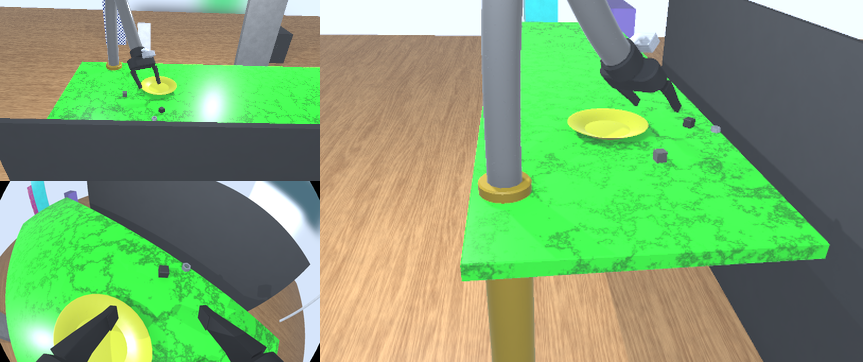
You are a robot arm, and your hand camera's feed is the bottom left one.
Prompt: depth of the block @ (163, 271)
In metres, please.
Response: Roughly 0.220 metres.

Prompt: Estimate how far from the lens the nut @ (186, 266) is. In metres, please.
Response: Roughly 0.262 metres.

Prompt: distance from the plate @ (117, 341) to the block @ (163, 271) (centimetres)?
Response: Roughly 15.7 centimetres.

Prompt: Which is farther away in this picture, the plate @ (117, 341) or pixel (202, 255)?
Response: Pixel (202, 255).

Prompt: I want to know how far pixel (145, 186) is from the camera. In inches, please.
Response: Roughly 17.3 inches.

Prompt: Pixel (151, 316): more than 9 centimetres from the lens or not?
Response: Yes.

